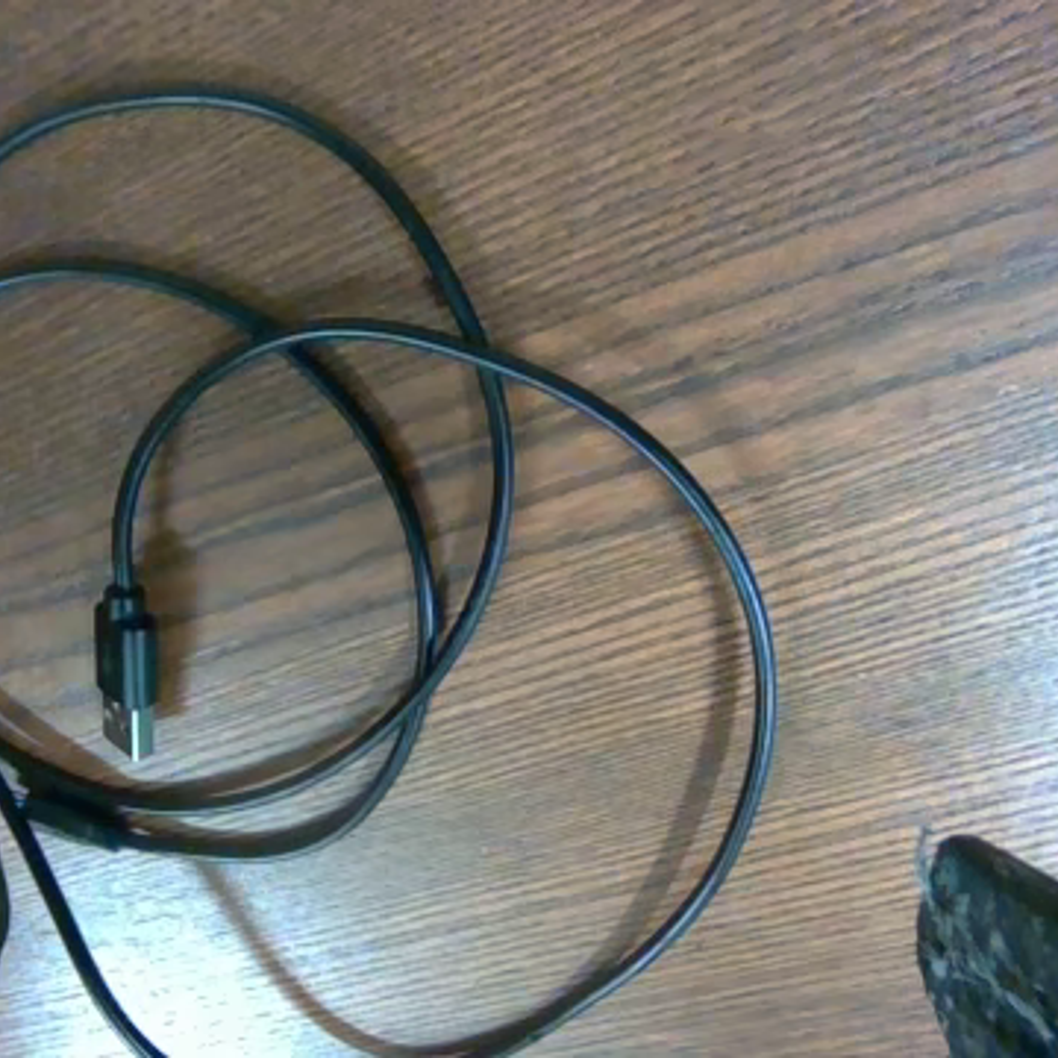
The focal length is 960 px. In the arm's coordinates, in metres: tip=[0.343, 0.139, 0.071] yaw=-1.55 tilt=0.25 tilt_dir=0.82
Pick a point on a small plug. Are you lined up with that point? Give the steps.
Small plug: pixel (121, 621)
Where the gripper would land: (553, 611)
Gap right in the picture ~ -0.079 m
Gap up in the picture ~ -0.005 m
Picture right, in the arm's axes = (cos(yaw), sin(yaw)) = (cos(-1.55), sin(-1.55)) = (0.021, -1.000)
Picture up, in the arm's axes = (-sin(yaw), cos(yaw)) = (1.000, 0.021)
Move = gap right * picture right + gap up * picture up = -0.079 * (0.021, -1.000) + (-0.005) * (1.000, 0.021) = (-0.007, 0.079) m
Goal = tip + move = (0.343, 0.139) + (-0.007, 0.079) = (0.336, 0.218) m
Length of the move = sqrt((-0.007)**2 + 0.079**2) = 0.079 m
Lined up (within 0.02 m)? 0.079 >= 0.02, so no
